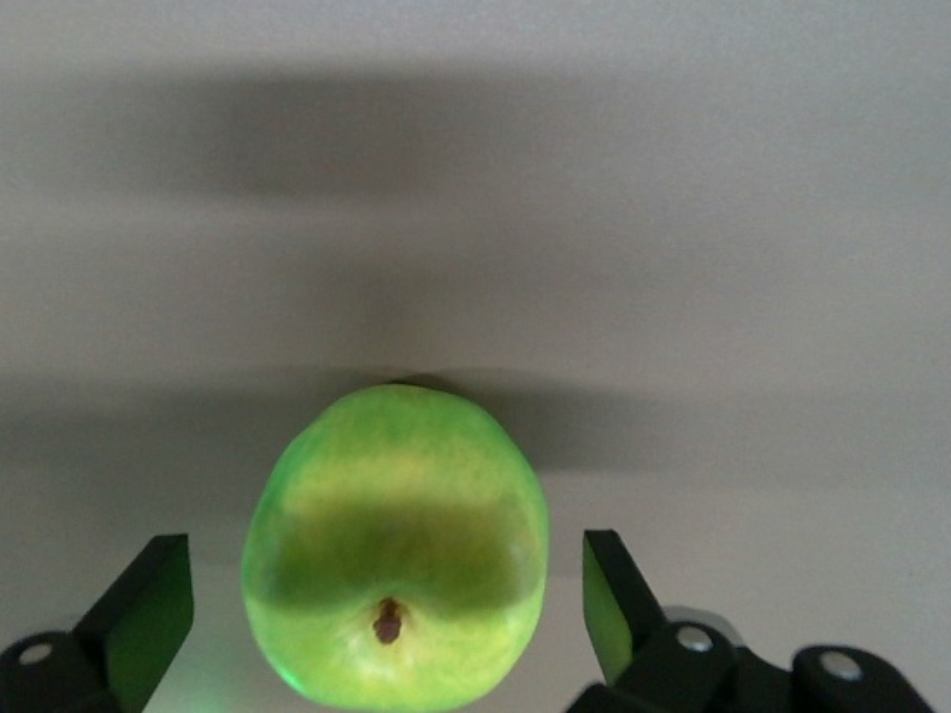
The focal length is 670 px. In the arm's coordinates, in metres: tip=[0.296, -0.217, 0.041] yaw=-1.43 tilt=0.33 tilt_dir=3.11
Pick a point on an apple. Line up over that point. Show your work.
Apple: pixel (397, 548)
Going straight down, the gripper lands at: (387, 545)
Offset right in the image ≈ 0.004 m
Offset up in the image ≈ 0.011 m
Image right, in the arm's axes = (cos(yaw), sin(yaw)) = (cos(-1.43), sin(-1.43)) = (0.140, -0.990)
Image up, in the arm's axes = (-sin(yaw), cos(yaw)) = (0.990, 0.140)
Move = offset right × image right + offset up × image up = 0.004 × (0.140, -0.990) + 0.011 × (0.990, 0.140) = (0.011, -0.002) m
New position = tip + move = (0.296, -0.217) + (0.011, -0.002) = (0.307, -0.219) m
Length of the move = √(0.011² + (-0.002)²) = 0.011 m
Lined up before moving (within 0.02 m)? 0.011 < 0.02, so yes
